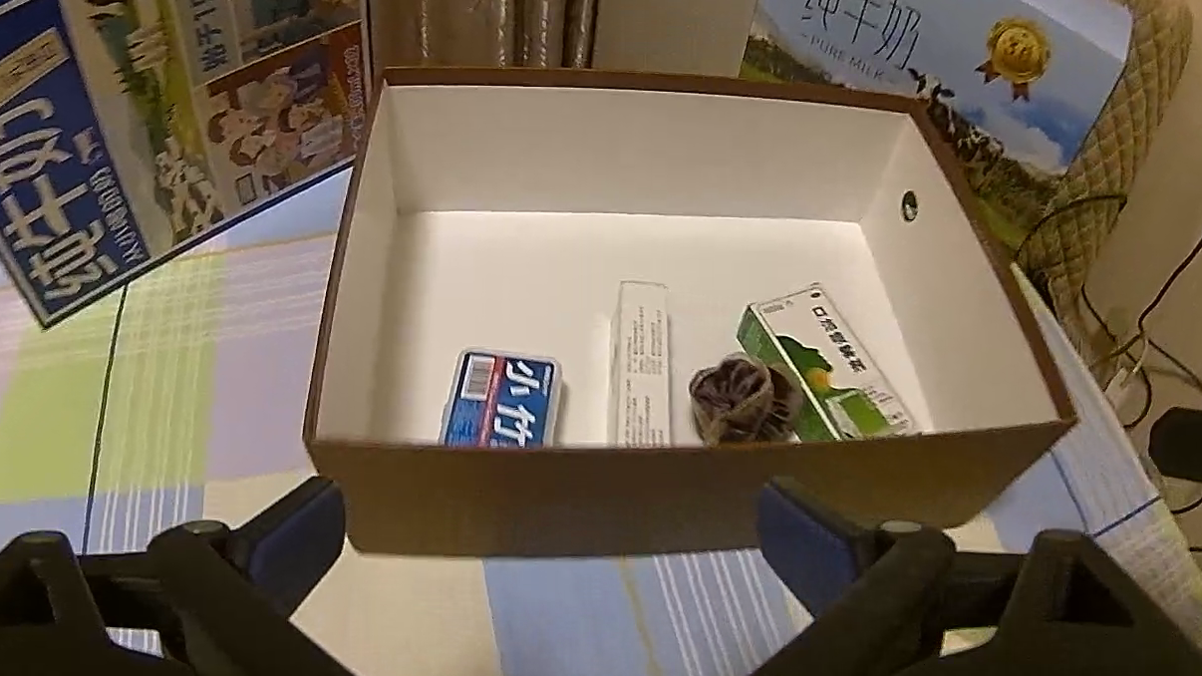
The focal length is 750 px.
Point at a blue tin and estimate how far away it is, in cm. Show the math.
Pixel: (505, 399)
Edges: (449, 397), (556, 408)
Span in the image = √((556 − 449)² + (408 − 397)²) = 108 px
Actual span ≈ 5.5 cm
Depth = focal length × actual span ÷ span in the image = 750 × 5.5 ÷ 108 = 38.2 cm
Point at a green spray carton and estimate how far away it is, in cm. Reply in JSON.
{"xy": [829, 375], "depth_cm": 39.9}
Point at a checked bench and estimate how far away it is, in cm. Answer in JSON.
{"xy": [104, 432], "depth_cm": 37.4}
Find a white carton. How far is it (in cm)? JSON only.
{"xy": [645, 362], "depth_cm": 38.9}
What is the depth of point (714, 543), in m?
0.35
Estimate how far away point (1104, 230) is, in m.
0.80
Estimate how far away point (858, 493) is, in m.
0.31
